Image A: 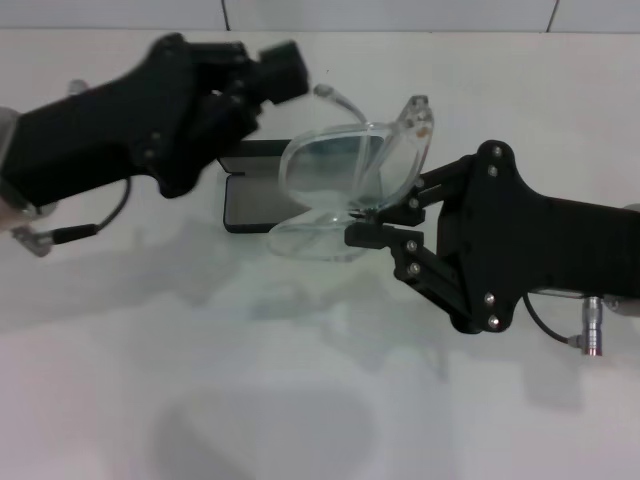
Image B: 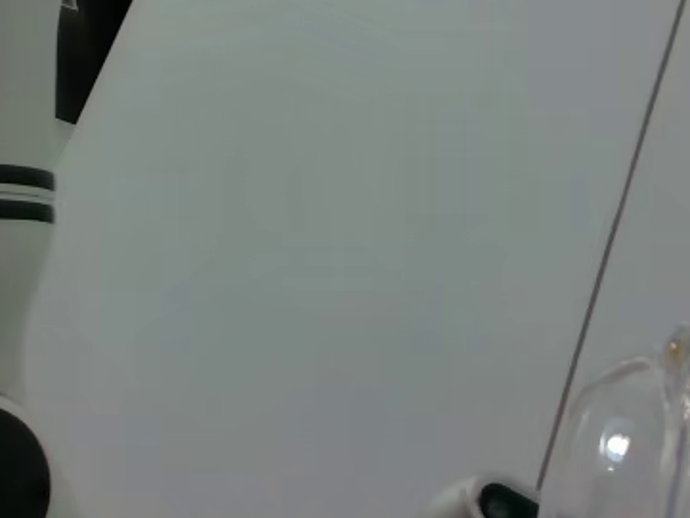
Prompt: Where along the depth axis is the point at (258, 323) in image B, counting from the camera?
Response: 79.1 cm

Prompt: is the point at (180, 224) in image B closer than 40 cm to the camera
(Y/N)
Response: N

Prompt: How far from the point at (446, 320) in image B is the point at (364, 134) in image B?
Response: 14.8 cm

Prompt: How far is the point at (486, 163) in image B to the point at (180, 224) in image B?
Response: 22.4 cm

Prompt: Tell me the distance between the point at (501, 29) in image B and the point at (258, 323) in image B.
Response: 29.2 cm

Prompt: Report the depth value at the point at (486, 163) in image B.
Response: 83.7 cm

